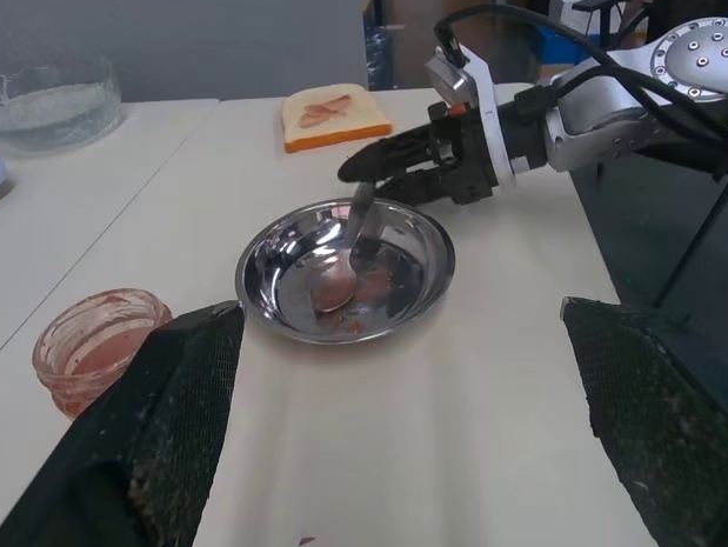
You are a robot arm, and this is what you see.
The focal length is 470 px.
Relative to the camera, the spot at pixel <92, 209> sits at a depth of 43.1 cm.
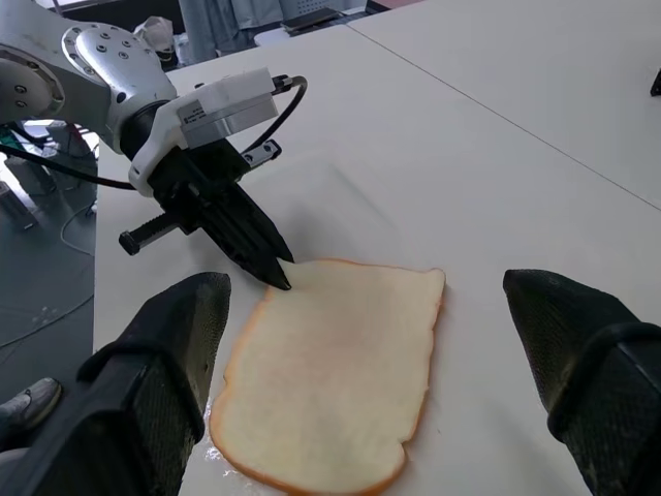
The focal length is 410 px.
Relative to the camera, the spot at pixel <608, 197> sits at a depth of 29.5 cm.
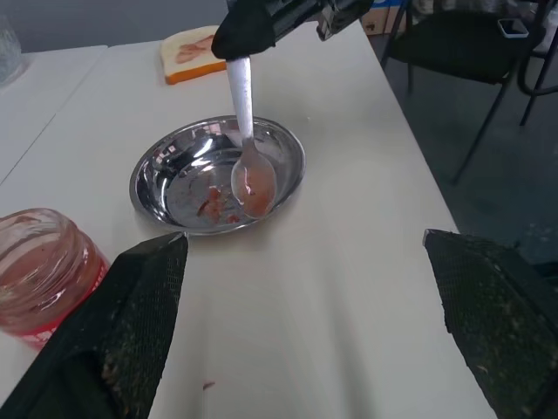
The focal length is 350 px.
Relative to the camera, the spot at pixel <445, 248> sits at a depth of 9.0 cm.
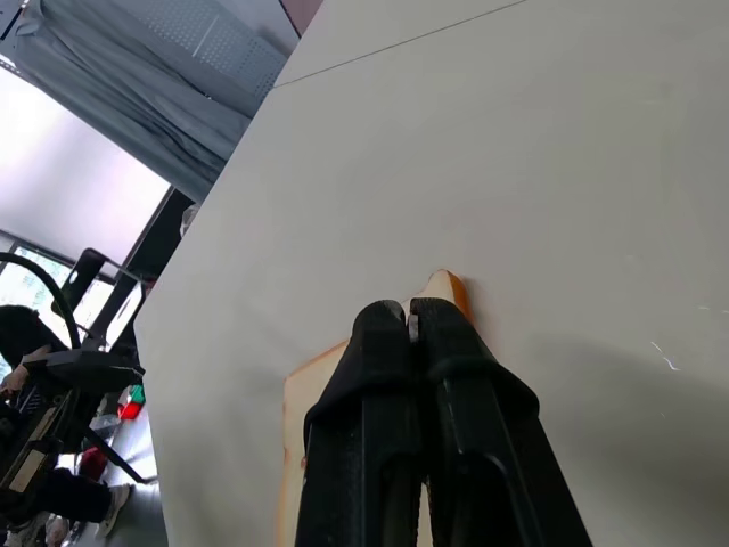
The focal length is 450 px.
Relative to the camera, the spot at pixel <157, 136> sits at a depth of 125.9 cm.
